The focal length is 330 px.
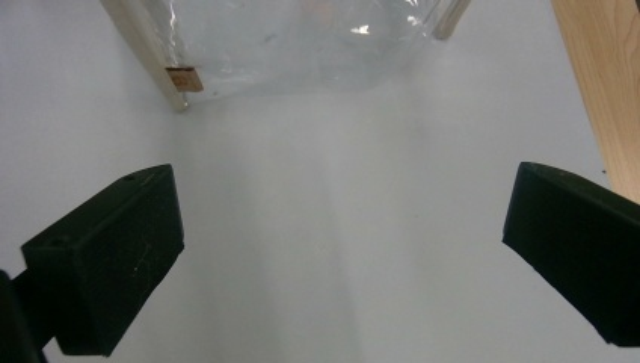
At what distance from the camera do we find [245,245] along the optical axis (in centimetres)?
25.6

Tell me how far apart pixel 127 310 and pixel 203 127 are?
0.21 metres

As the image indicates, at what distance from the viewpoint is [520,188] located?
83 millimetres

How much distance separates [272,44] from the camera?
0.27 metres

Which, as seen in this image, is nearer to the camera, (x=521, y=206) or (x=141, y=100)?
(x=521, y=206)

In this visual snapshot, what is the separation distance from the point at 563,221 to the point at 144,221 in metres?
0.09

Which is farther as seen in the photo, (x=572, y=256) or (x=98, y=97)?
(x=98, y=97)

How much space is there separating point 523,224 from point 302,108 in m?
0.21

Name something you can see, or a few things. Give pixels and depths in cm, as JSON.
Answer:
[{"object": "bag", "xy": [302, 46], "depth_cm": 27.2}]

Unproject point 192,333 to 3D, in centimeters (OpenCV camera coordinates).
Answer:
(-9.7, 11.6, 24.8)

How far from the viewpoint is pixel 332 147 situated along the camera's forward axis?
267mm

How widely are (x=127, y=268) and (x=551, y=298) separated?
1.033 feet

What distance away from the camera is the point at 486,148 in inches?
10.81

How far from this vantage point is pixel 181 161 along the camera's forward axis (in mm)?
258

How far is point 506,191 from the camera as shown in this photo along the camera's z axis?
27.3 cm

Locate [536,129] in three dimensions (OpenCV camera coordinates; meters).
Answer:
(0.186, -0.044, 0.279)

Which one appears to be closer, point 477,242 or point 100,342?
point 100,342

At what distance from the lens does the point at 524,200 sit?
82 mm
